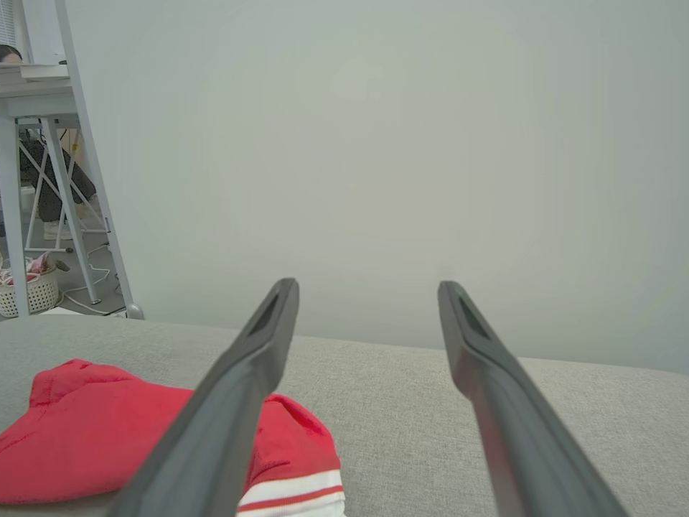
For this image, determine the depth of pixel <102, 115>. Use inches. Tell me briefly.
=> 28.0 inches, roughly.
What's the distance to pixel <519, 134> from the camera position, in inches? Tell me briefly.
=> Pixel <519, 134> sits about 20.0 inches away.
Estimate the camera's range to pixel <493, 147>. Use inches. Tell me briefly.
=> That's 20.6 inches.
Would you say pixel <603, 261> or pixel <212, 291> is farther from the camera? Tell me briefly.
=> Pixel <212, 291> lies farther out.
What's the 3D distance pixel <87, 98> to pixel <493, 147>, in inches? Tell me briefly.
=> Close to 30.7 inches.
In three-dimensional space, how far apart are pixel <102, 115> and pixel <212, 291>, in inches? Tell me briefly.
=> About 16.4 inches apart.
